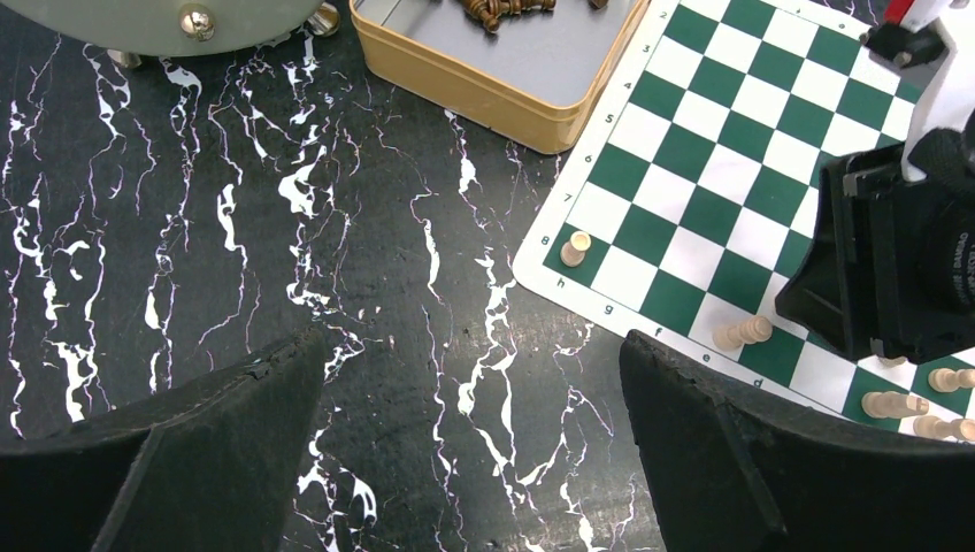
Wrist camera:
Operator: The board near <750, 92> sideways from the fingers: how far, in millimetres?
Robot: right by 217 millimetres
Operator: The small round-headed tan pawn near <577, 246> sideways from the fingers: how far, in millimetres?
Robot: right by 67 millimetres
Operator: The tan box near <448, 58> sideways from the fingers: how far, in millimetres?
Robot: left by 17 millimetres
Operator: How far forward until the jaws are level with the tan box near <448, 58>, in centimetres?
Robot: 24.2 centimetres
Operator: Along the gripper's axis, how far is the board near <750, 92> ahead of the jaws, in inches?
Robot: 11.1 inches
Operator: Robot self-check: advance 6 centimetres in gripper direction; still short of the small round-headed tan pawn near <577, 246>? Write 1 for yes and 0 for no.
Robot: 1
